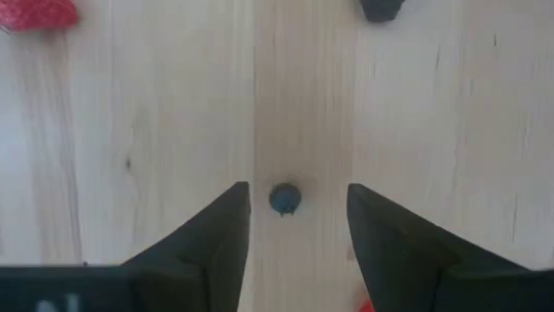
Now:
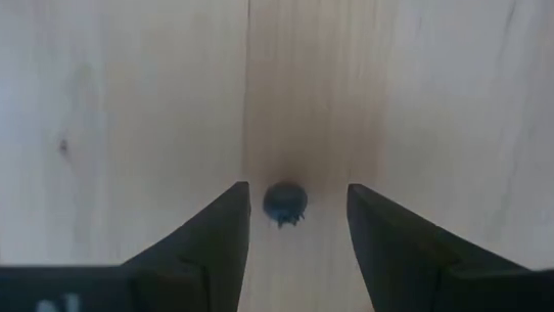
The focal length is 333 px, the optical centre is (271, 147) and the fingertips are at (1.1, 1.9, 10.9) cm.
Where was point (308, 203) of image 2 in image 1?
[302, 198]
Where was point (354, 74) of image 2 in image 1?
[330, 105]
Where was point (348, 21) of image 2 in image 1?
[323, 69]
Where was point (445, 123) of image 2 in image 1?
[400, 136]
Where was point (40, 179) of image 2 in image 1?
[111, 189]
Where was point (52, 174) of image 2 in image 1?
[119, 185]
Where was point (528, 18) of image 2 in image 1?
[452, 59]
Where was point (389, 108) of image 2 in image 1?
[359, 128]
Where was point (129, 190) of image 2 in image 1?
[173, 195]
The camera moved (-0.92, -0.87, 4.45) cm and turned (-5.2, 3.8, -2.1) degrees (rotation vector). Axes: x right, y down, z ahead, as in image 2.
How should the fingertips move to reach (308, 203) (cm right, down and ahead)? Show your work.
In image 1: (302, 198)
Lens distortion: small
Corrected for the turn = (302, 198) rotated by (5.2, -3.8, 2.1) degrees = (278, 168)
Parallax in y = 168 - 203 = -35 px
Pixels from centre = 168 - 147 = 21 px
Depth = (focal length * move down - pixels from centre * move ahead) / parallax = (333 * (-0.87) - 21 * 4.45) / (-35) = (-289.71 - 93.45) / (-35) = -383.16 / (-35) = 10.9 cm
Right of the camera = (x - centre x) * depth / focal length = (308 - 271) * 10.9 / 333 = 1.2 cm
Down from the camera = (y - centre y) * depth / focal length = (203 - 147) * 10.9 / 333 = 1.8 cm
Offset = (right, down, depth) - fingertips = (1.2, 1.8, 10.9) - (1.1, 1.9, 10.9) = (0.1, -0.1, 0.0) cm
Would closing now pinch that exact spot? yes
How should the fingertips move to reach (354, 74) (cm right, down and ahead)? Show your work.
In image 1: (330, 105)
Lens distortion: small
Corrected for the turn = (330, 105) rotated by (5.2, -3.8, 2.1) degrees = (310, 76)
Parallax in x = 310 - 354 = -44 px
Pixels from centre = 310 - 271 = 39 px
Depth = (focal length * move right - pixels from centre * move ahead) / parallax = (333 * (-0.92) - 39 * 4.45) / (-44) = (-306.36 - 173.55) / (-44) = -479.91 / (-44) = 10.9 cm
Right of the camera = (x - centre x) * depth / focal length = (354 - 271) * 10.9 / 333 = 2.7 cm
Down from the camera = (y - centre y) * depth / focal length = (74 - 147) * 10.9 / 333 = -2.4 cm
Offset = (right, down, depth) - fingertips = (2.7, -2.4, 10.9) - (1.1, 1.9, 10.9) = (1.6, -4.3, 0.0) cm
Would closing now pinch that exact spot? no
